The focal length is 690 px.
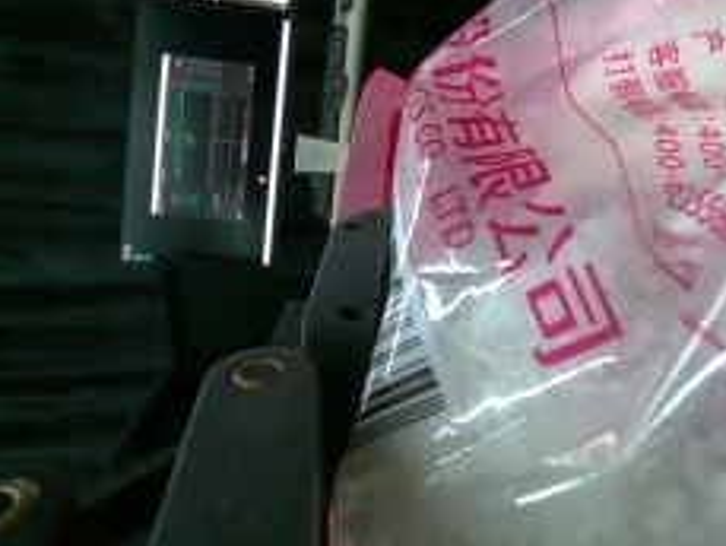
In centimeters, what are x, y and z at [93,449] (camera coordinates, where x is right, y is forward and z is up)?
(-79.8, 215.4, -52.7)

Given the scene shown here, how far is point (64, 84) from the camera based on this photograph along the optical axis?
201.0cm

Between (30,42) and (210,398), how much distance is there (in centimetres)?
221.5

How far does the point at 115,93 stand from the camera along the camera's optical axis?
2.013 metres

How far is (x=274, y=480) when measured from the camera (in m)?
0.061

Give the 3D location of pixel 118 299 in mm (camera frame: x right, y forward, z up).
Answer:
(-705, 2099, -79)

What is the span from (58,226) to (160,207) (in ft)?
1.589

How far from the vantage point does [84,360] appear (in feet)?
6.960

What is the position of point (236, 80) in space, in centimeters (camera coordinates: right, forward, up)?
(-30.5, 172.9, 47.1)

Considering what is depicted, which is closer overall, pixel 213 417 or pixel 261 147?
pixel 213 417

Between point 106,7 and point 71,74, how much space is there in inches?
8.21

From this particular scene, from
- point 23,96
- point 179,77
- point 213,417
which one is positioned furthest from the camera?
point 23,96

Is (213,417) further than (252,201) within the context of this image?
No

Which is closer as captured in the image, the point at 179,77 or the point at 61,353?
the point at 179,77

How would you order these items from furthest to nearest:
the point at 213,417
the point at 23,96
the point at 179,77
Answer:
the point at 23,96, the point at 179,77, the point at 213,417

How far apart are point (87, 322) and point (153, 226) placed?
0.519 meters

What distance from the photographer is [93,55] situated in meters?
1.998

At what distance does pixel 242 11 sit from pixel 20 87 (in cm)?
72.0

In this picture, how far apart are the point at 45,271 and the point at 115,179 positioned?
0.336 m

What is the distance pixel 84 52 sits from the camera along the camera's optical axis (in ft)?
6.552

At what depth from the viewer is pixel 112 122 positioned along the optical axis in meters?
2.024

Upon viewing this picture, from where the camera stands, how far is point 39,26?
6.520 ft

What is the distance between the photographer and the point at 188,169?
1744 mm
